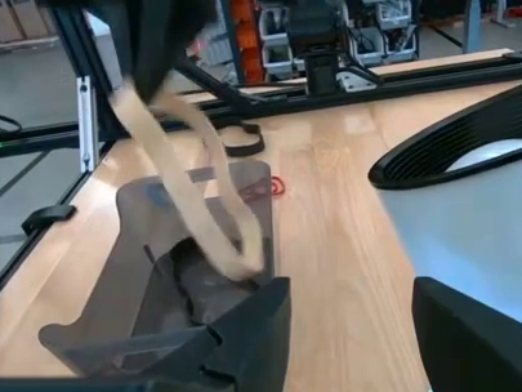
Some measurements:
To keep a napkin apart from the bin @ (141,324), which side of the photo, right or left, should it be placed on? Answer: Right.
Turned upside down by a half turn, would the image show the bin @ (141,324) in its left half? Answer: No.
